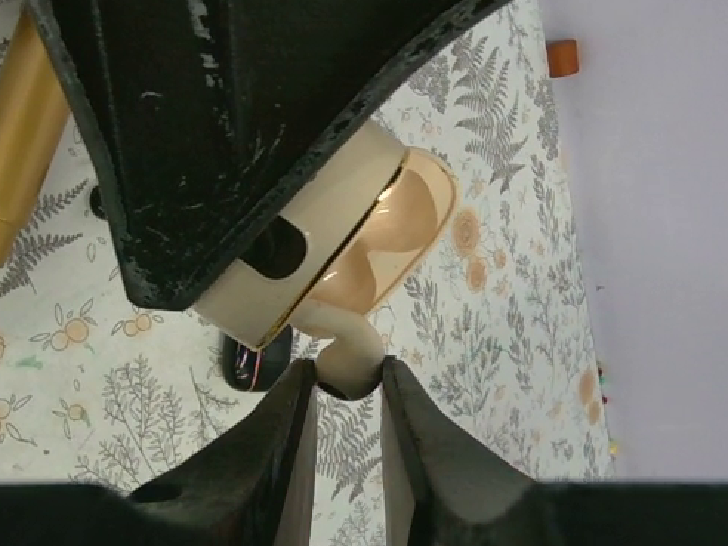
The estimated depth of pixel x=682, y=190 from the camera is 62 centimetres.
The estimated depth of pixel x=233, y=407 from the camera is 40 centimetres.
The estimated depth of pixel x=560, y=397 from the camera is 69 centimetres.
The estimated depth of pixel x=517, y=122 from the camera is 60 centimetres.
